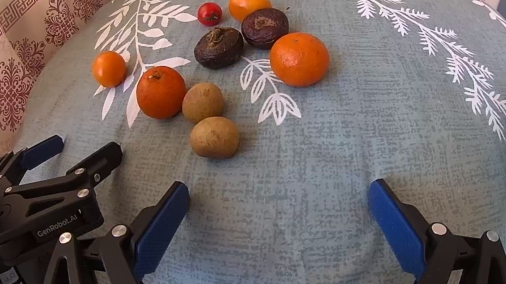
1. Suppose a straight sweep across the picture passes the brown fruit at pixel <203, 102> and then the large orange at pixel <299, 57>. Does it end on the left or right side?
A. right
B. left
A.
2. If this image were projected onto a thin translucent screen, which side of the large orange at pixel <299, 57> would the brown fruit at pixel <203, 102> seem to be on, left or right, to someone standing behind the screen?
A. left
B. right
B.
